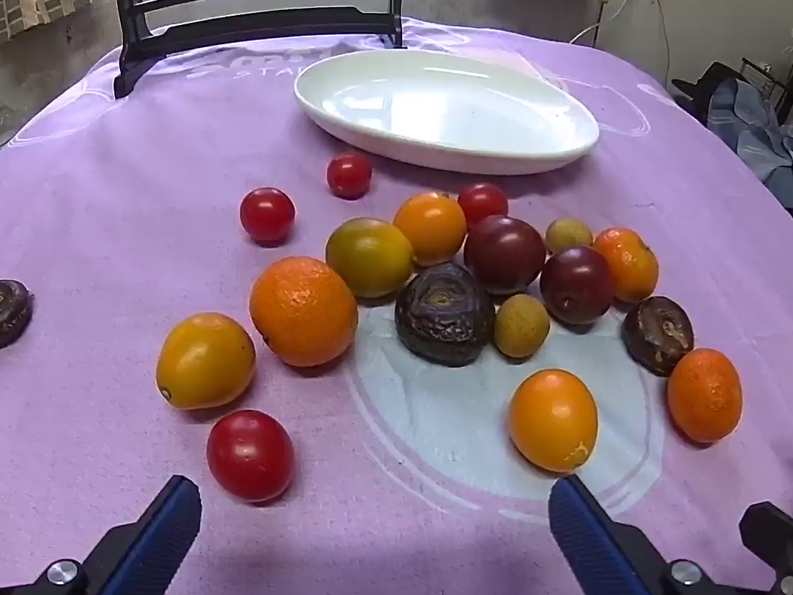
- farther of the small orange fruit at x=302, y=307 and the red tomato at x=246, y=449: the small orange fruit
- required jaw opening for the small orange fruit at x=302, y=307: 4.5 cm
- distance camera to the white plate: 33.8 cm
